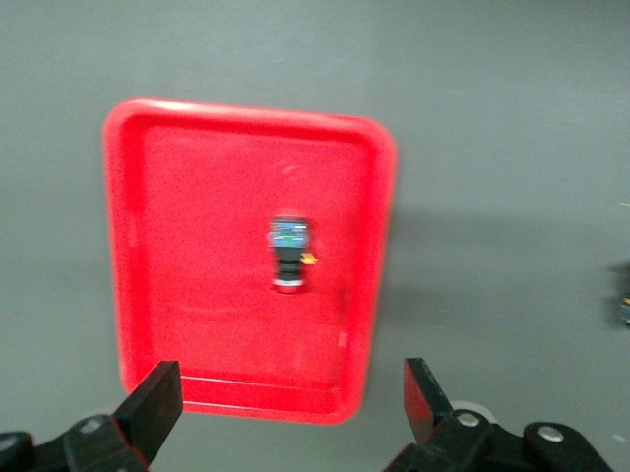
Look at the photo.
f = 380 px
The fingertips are 24.0 centimetres off the table.
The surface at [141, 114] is 2.0 centimetres above the table.
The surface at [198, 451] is 0.0 centimetres above the table.
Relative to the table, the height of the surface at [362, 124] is 2.2 centimetres.
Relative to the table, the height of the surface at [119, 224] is 2.3 centimetres.
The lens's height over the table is 38.0 centimetres.
